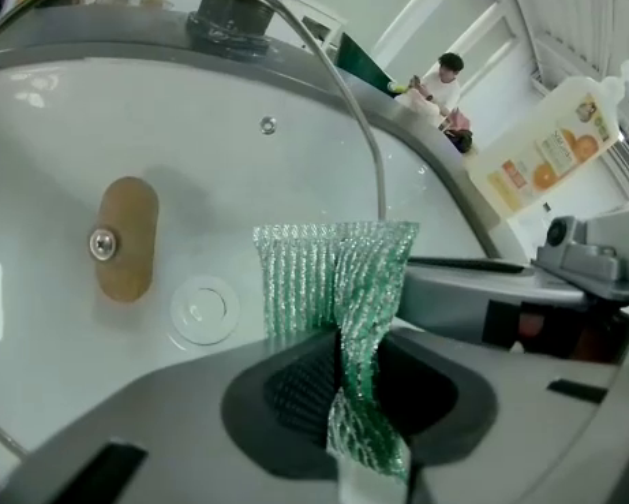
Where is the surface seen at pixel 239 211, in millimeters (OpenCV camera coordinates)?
(-67, -35, 177)

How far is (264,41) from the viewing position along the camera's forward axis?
105mm

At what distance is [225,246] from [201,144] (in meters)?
0.093

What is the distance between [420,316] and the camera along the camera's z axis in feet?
0.288

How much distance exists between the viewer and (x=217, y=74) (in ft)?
0.312

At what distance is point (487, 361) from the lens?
55 mm

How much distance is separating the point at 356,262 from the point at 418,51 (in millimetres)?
3307

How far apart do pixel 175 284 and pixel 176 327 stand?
0.035 meters

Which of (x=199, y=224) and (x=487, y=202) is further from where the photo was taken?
(x=487, y=202)

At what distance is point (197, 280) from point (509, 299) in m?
0.213

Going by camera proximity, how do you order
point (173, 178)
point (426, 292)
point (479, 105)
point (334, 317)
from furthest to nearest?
point (479, 105)
point (173, 178)
point (334, 317)
point (426, 292)

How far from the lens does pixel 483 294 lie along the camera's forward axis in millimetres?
65

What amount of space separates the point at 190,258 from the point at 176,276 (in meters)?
0.019

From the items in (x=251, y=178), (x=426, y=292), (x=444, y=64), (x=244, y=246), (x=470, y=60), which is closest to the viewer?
(x=426, y=292)

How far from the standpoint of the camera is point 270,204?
0.616 ft

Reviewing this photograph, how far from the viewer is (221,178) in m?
0.149

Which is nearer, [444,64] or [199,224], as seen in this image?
[199,224]

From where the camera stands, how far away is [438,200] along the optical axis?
0.187 meters

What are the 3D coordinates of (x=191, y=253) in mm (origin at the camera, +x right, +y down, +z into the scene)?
(-108, 3, 174)

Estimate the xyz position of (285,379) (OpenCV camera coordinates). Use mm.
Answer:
(-12, 47, 72)

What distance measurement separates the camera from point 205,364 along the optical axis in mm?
70

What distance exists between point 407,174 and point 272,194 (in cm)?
14.6

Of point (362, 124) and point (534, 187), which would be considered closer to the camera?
point (362, 124)
